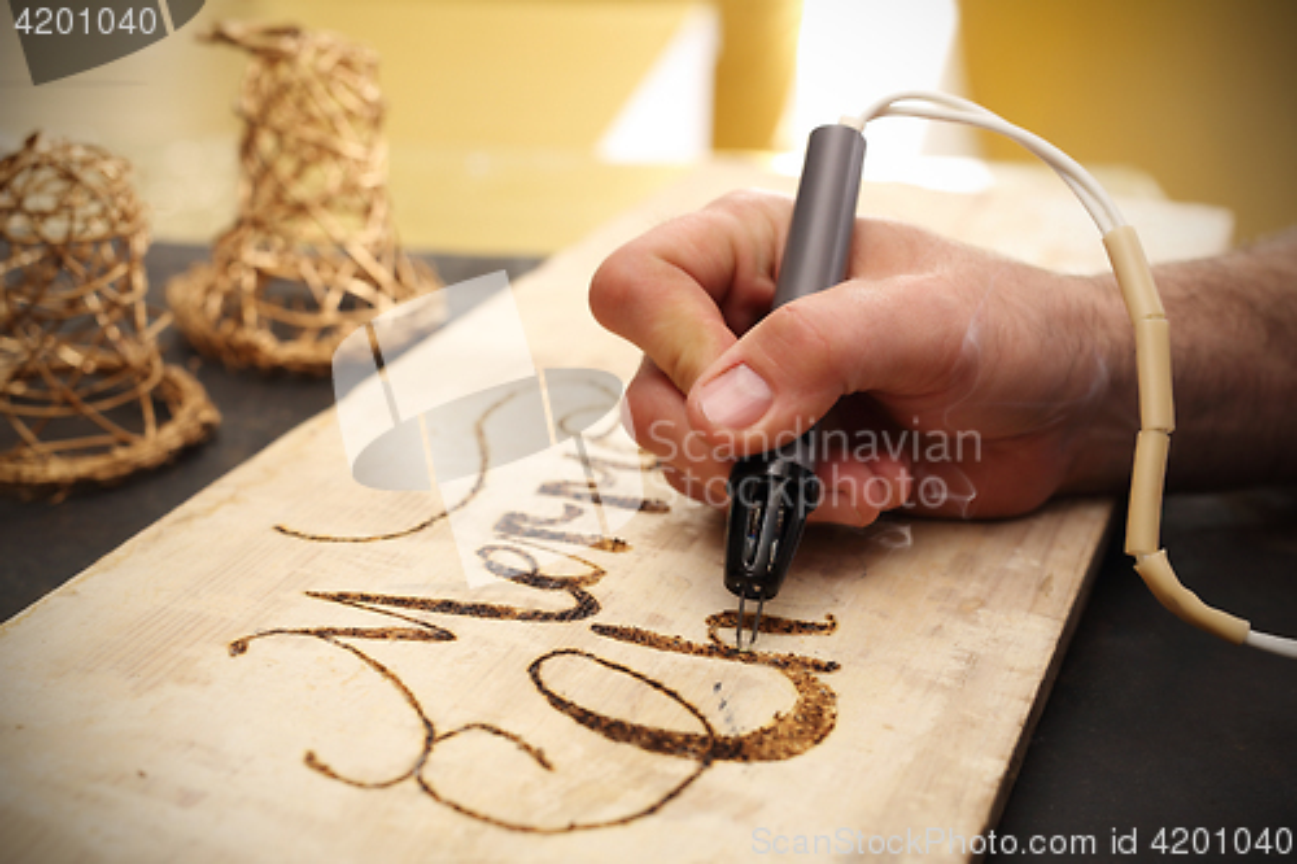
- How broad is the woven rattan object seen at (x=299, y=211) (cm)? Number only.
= 7.9
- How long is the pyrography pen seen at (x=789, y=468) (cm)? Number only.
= 13.3
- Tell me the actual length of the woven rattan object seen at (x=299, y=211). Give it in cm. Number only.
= 12.8
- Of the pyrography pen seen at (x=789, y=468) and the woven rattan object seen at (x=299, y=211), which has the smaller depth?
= pyrography pen
